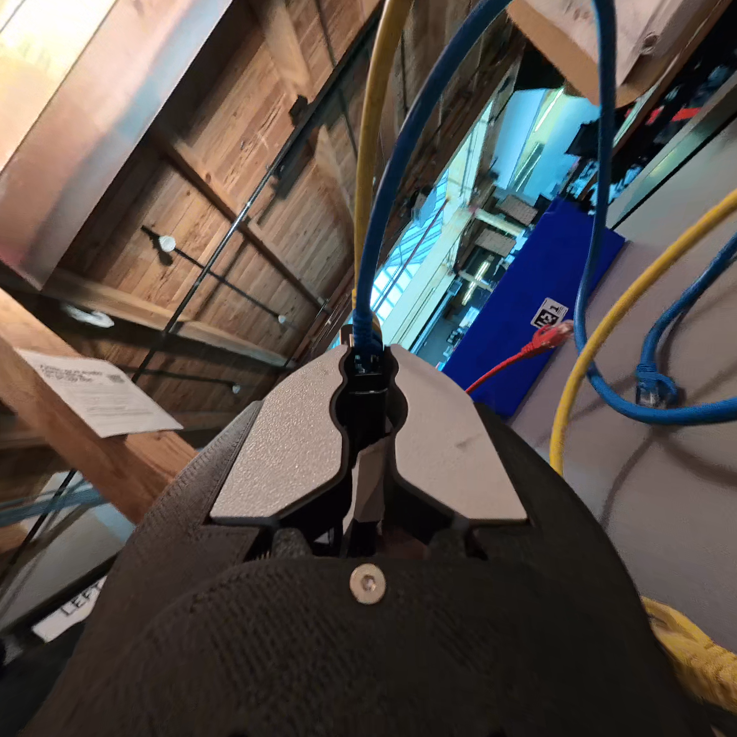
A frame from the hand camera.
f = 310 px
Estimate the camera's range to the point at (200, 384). 4.21 m
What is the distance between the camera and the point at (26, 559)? 2.91 m
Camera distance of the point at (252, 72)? 2.57 m
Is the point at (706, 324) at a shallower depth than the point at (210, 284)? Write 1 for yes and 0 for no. 1
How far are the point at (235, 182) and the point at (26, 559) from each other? 4.08 m
